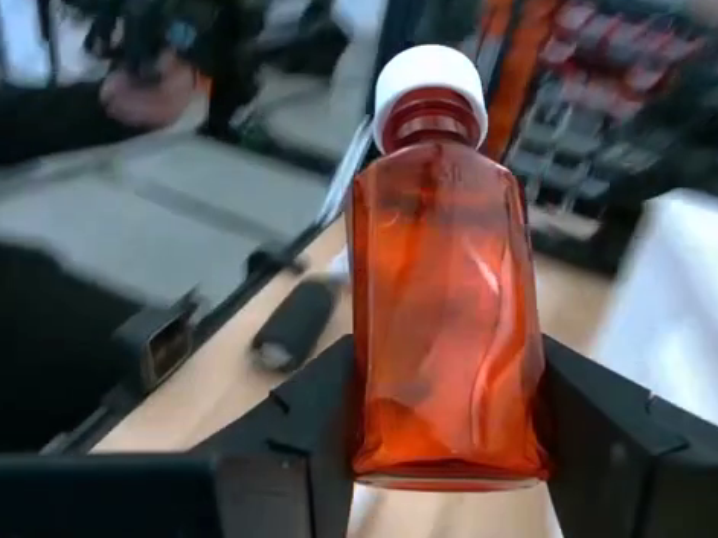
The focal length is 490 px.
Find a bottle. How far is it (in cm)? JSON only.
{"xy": [445, 320], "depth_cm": 8.5}
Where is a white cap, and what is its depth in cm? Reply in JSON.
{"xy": [429, 66], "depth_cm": 11.6}
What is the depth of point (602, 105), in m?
2.038
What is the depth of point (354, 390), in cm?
8.5
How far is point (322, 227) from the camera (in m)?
0.620
